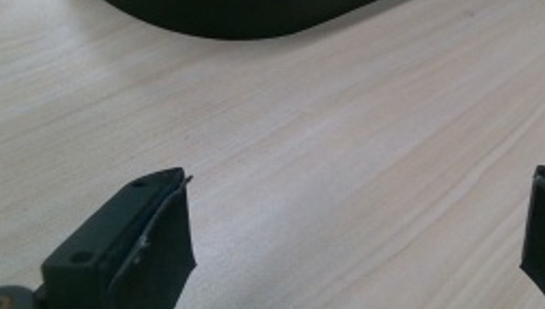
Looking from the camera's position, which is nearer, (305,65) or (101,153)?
(101,153)

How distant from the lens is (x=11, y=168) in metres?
0.16

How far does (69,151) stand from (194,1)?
7.4 cm

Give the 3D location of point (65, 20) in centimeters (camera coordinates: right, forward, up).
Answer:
(-8.2, 19.4, 5.4)

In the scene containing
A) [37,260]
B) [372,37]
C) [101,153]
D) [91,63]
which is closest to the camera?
[37,260]

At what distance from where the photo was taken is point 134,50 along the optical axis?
19.2 centimetres

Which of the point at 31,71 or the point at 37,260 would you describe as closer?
the point at 37,260

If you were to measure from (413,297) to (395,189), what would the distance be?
4.2 cm

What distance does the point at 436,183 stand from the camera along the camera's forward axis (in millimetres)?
181

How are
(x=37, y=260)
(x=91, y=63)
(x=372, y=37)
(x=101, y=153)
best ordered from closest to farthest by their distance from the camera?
(x=37, y=260) < (x=101, y=153) < (x=91, y=63) < (x=372, y=37)

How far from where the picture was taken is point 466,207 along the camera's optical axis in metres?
0.18

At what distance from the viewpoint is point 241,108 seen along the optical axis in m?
0.18

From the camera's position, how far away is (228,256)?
15.1 centimetres

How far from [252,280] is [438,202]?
7.9cm

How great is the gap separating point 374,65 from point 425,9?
0.06 m

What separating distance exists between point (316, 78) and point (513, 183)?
0.10 m

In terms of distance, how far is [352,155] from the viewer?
18.1cm

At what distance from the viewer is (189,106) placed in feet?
0.59

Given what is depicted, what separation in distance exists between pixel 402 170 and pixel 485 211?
37mm

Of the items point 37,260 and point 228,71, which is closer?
point 37,260

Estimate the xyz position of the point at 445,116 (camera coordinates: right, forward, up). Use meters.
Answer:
(0.077, 0.201, 0.017)

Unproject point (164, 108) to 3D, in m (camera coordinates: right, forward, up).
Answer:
(-0.040, 0.179, 0.017)

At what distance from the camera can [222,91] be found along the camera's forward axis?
18.8cm
